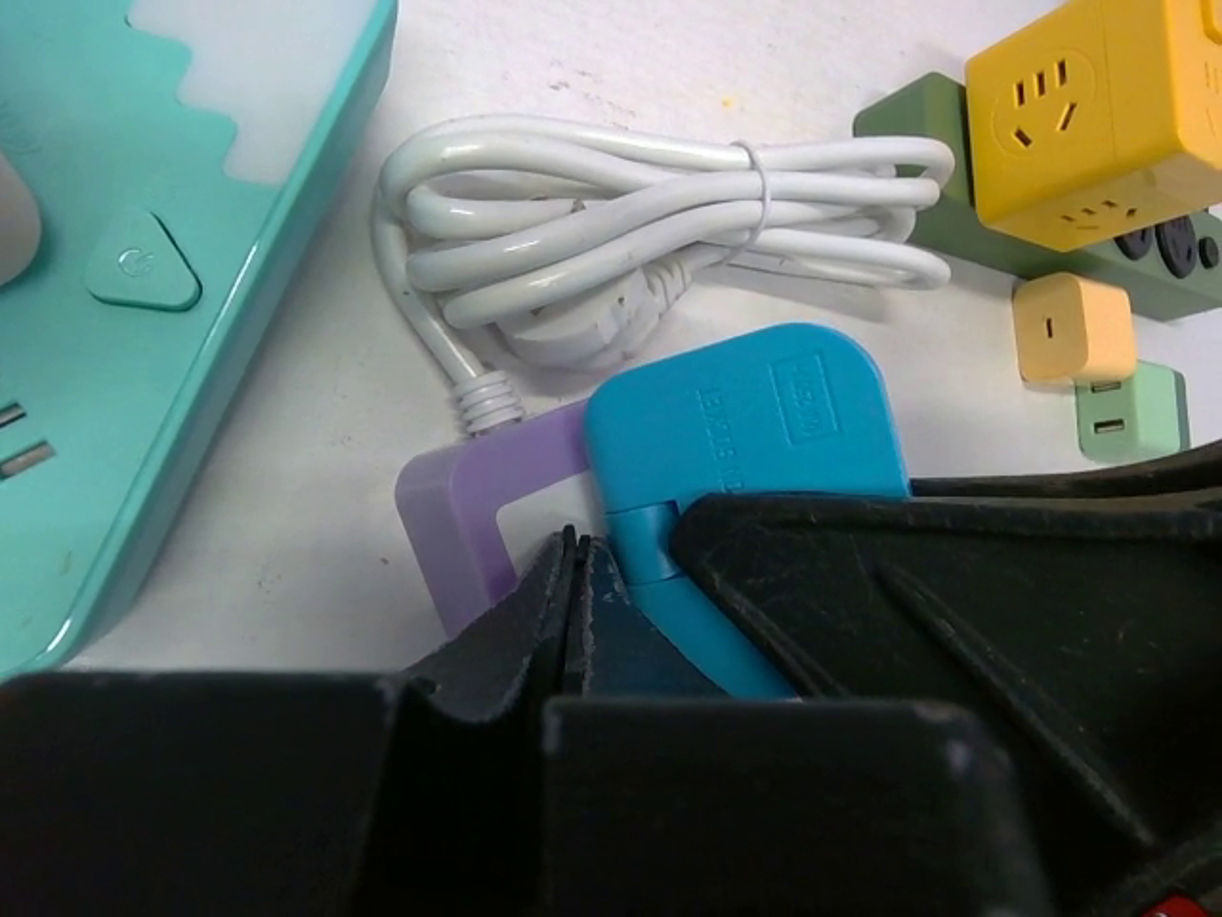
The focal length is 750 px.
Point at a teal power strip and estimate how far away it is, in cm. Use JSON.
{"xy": [134, 323], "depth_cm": 10.8}
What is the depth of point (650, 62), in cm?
21.8
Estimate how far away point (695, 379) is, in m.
0.137
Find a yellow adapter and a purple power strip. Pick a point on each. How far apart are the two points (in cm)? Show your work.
Yellow adapter: at (1075, 335), depth ≈ 28.8 cm
Purple power strip: at (451, 491), depth ≈ 14.7 cm
Difference across the image ≈ 22.0 cm
Depth difference = 28.8 − 14.7 = 14.1 cm
Distance = √(difference across the image² + depth difference²) = √(22.0² + 14.1²) = 26.1 cm
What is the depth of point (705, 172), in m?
0.176
